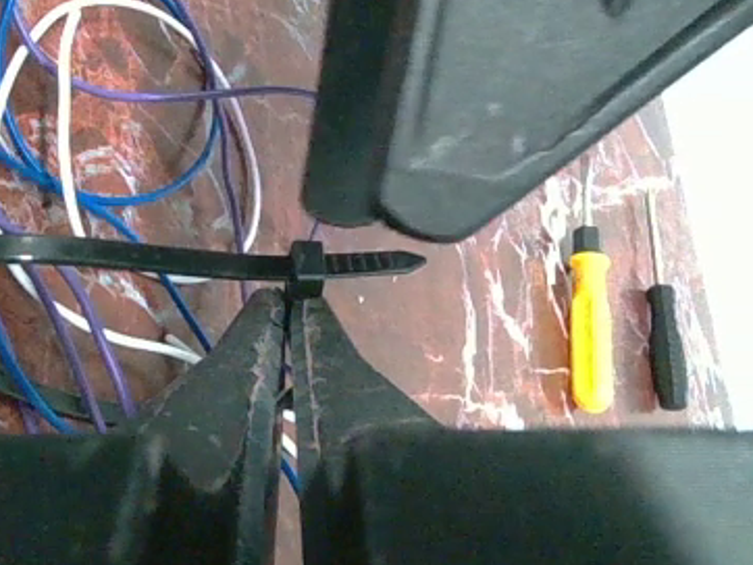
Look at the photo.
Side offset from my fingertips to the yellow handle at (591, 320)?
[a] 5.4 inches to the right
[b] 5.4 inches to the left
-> a
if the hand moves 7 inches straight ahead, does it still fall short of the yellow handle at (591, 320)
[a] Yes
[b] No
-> b
